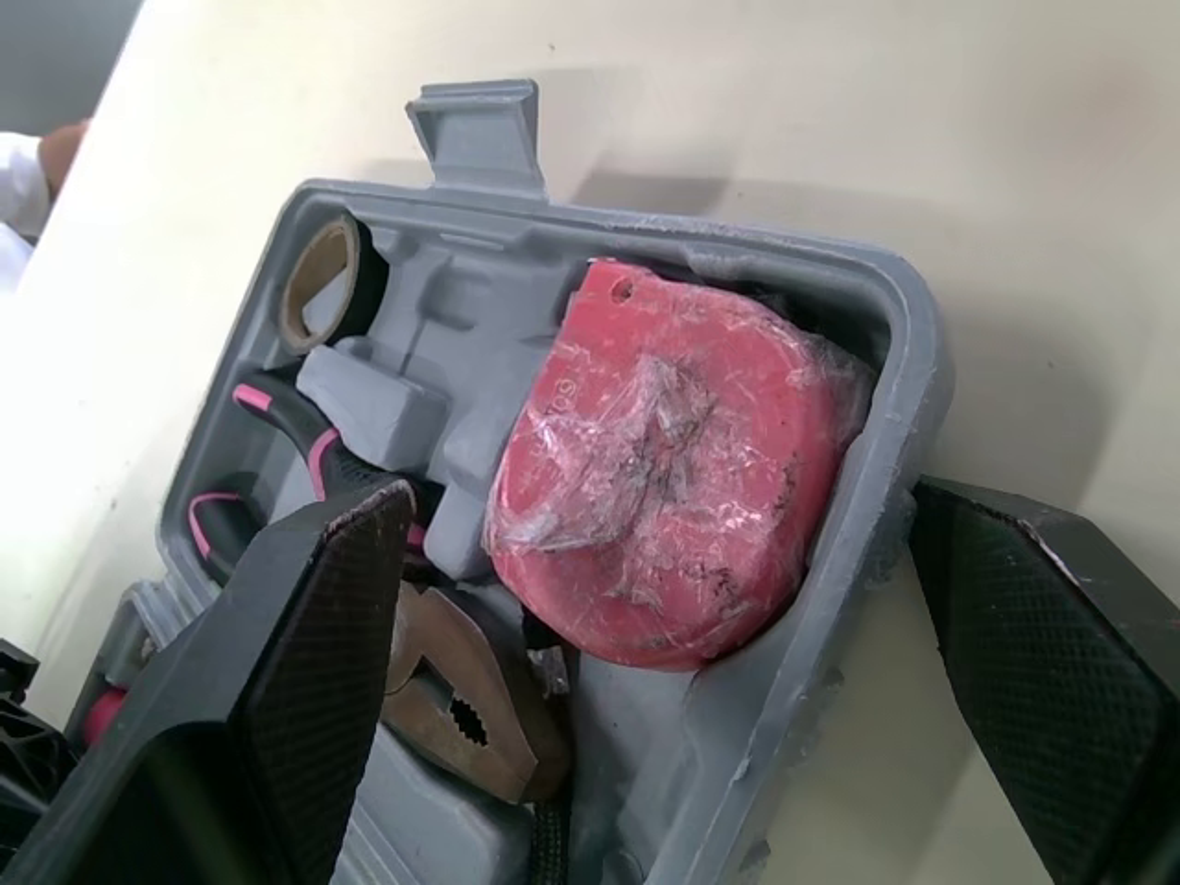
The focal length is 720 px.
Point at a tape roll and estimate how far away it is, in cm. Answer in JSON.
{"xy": [342, 253], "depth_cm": 19.6}
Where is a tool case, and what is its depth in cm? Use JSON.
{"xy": [686, 755], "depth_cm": 10.0}
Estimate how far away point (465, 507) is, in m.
0.136
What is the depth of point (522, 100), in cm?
13.4
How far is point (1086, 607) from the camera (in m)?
0.064
